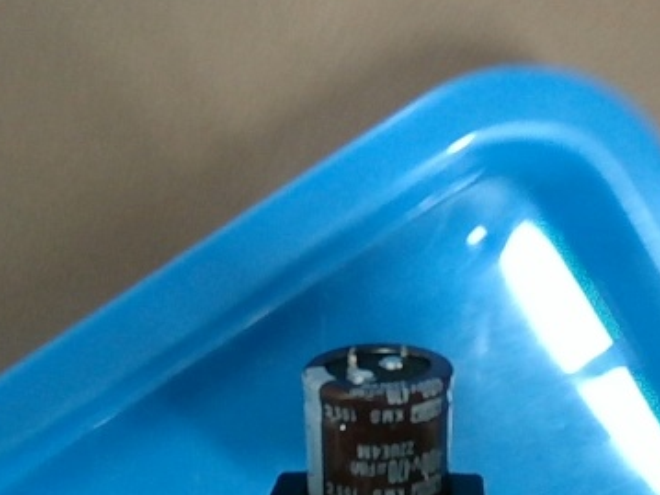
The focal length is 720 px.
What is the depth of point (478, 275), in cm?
17.4
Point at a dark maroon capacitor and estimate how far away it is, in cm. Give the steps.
Location: (374, 400)
Endpoints: (309, 475), (447, 475)
Size in pixels = 447 − 309 = 138 px
Physical size ≈ 2.7 cm
Depth = focal length × physical size ÷ size in pixels = 720 × 2.7 ÷ 138 = 14.1 cm
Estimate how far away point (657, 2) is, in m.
0.17
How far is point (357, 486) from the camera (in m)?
0.13
